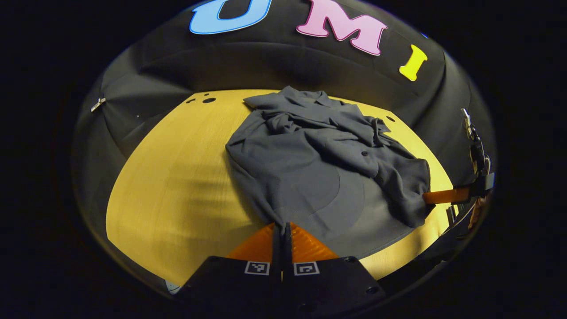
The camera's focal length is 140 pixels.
Operator: Locate any square black-and-white marker tags and estimate the distance from the camera (mm).
Robot: (x=257, y=267), 62 mm
